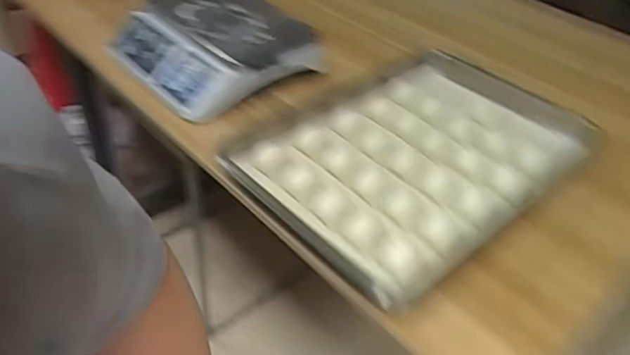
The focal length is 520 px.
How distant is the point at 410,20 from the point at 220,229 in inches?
35.74

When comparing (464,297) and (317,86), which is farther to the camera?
(317,86)

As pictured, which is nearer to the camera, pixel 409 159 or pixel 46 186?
pixel 46 186

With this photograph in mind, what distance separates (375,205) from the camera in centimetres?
79.2

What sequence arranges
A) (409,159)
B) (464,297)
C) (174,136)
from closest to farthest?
(464,297), (409,159), (174,136)

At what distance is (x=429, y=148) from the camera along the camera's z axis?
0.94m

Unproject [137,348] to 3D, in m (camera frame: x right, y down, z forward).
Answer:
(-0.116, 0.112, 0.340)

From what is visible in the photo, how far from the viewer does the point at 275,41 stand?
3.362 ft

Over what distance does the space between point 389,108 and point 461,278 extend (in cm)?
39.0

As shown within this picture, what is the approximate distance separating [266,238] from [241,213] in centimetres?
13.7

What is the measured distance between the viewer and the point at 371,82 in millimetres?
1032

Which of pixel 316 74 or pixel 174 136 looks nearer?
pixel 174 136

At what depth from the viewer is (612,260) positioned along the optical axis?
819mm

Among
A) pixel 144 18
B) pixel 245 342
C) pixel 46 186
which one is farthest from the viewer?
pixel 245 342

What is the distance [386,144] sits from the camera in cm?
88.3

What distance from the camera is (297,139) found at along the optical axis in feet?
2.96

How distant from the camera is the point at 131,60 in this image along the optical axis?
3.519ft

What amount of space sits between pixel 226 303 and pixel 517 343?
40.14 inches

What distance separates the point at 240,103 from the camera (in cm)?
99.8

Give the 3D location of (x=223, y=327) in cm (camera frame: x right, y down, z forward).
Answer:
(-25.6, 42.3, 146.0)

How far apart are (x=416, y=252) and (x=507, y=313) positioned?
0.14 meters

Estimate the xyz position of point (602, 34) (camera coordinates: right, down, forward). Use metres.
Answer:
(0.799, -0.398, 1.443)

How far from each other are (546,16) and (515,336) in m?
1.13
